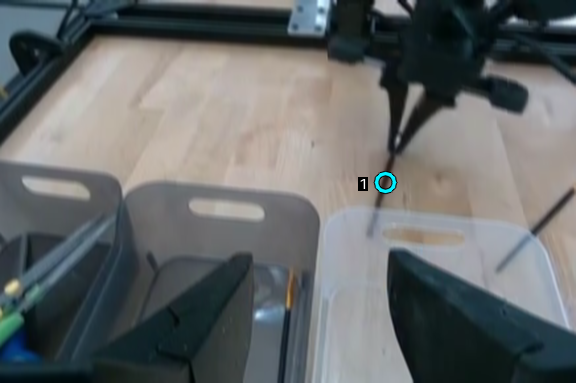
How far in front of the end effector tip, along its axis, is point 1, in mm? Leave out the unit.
293

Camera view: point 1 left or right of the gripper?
right

